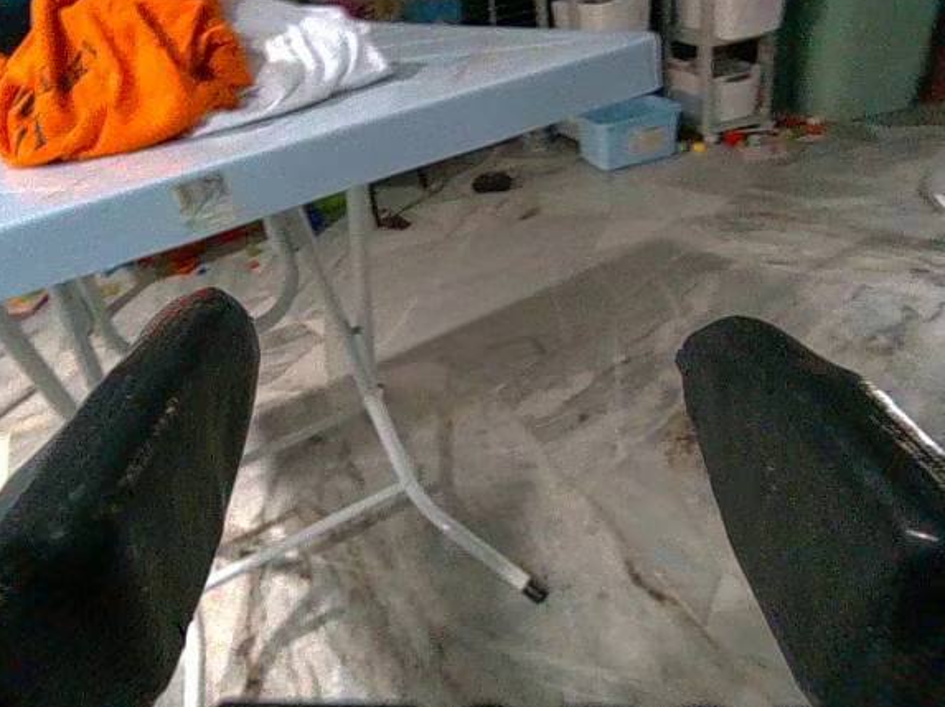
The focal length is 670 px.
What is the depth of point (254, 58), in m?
0.507
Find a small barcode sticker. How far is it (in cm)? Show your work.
Location: (206, 208)
Edges: (198, 178), (212, 228)
Apparent size = √((212 − 198)² + (228 − 178)²) = 52 px
Physical size ≈ 3.2 cm
Depth = focal length × physical size / apparent size = 670 × 3.2 / 52 = 41.2 cm
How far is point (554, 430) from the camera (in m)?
1.210
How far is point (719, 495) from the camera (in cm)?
9.4
